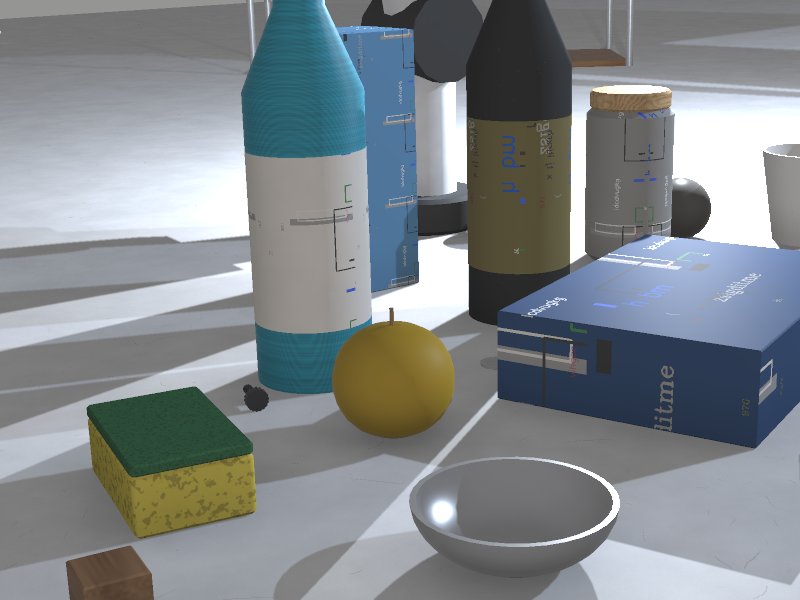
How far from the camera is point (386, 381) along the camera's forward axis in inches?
26.82

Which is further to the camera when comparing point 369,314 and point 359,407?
point 369,314

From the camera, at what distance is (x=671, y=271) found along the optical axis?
2.736 ft

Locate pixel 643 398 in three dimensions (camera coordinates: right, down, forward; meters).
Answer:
(0.139, 0.056, 0.717)

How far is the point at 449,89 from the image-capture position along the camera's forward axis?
1196 millimetres

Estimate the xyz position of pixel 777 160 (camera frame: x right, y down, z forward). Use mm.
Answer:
(334, -123, 1108)

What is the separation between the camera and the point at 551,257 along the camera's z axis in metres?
0.905

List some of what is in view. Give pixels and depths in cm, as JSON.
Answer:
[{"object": "box", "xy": [663, 339], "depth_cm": 70.1}, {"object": "ball", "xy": [688, 208], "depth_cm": 113.0}]

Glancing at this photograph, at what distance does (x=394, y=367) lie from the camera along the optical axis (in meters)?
0.682

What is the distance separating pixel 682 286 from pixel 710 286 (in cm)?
1.7

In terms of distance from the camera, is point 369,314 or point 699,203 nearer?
point 369,314

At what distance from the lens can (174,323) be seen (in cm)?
94.5

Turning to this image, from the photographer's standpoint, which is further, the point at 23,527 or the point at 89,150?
the point at 89,150

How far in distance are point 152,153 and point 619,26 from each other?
8.112 feet

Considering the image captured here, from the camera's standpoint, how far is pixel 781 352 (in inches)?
27.72

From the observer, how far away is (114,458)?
620 millimetres

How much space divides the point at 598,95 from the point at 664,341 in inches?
15.72

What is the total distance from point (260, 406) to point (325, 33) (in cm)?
22.8
